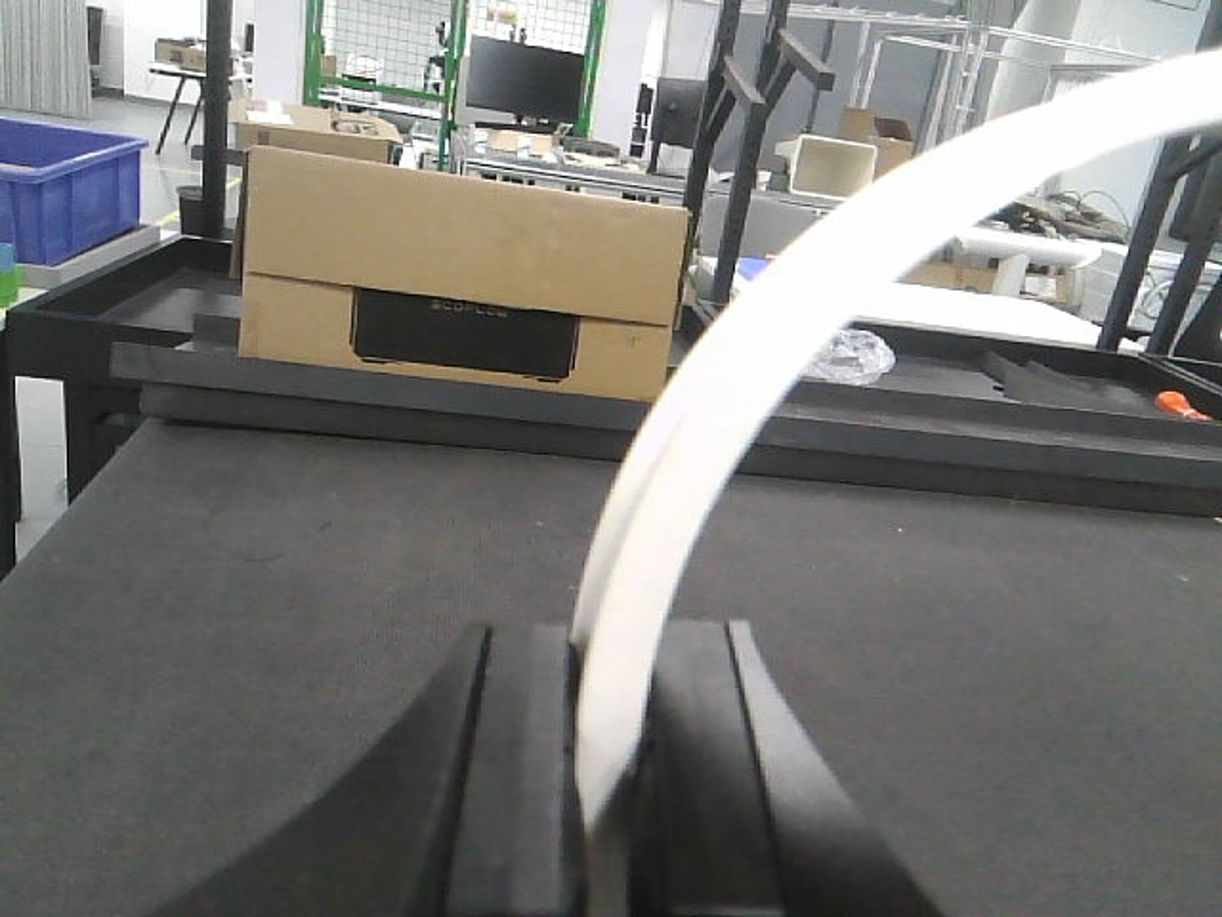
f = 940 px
nearer the camera, the blue bin or the cardboard box at [434, 276] ... the cardboard box
true distance the blue bin at [69, 180] to the white pipe at [757, 348] ... 66.6 in
breadth of the cardboard box at [434, 276] ... 8.4 in
camera depth of the white pipe at [757, 348] ... 3.8 in
real length of the cardboard box at [434, 276] ... 17.7 in
